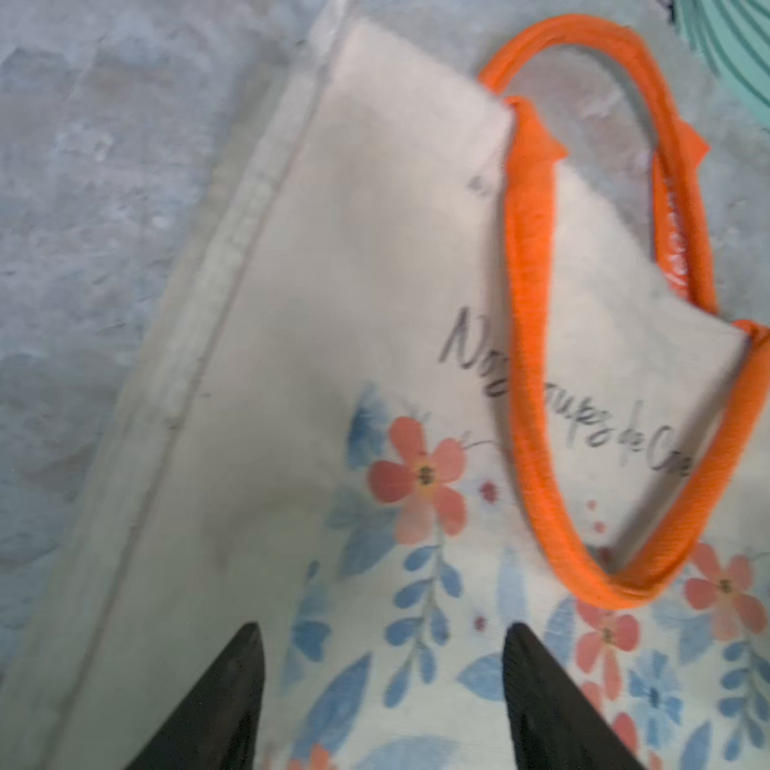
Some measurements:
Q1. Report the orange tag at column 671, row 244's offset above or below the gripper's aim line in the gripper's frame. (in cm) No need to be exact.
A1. 4 centimetres up

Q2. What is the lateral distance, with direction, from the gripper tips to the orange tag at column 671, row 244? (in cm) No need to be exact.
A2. 17 centimetres right

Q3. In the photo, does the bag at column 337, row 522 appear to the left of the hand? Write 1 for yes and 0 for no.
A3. 1

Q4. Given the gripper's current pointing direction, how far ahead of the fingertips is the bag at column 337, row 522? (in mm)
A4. 44 millimetres

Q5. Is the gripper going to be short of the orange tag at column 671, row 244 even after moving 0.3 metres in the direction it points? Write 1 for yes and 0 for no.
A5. 0

